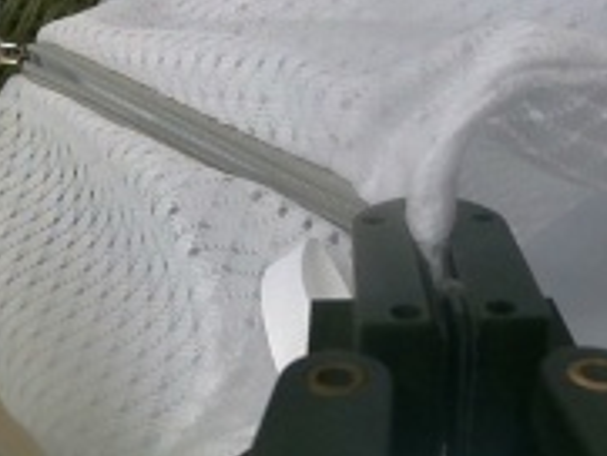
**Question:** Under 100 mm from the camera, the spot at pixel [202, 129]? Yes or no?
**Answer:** no

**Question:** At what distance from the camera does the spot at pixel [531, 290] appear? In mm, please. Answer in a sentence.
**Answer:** It's about 82 mm away.

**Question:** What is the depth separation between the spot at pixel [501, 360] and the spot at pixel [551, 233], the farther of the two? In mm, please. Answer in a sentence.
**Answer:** That's about 104 mm.

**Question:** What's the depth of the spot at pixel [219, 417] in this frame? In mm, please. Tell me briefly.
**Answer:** Roughly 186 mm.

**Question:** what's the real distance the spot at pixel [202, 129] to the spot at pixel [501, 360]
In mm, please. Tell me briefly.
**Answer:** Roughly 130 mm.

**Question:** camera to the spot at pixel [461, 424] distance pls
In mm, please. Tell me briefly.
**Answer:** About 81 mm from the camera.

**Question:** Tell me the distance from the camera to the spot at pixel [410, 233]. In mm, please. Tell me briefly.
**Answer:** 101 mm.

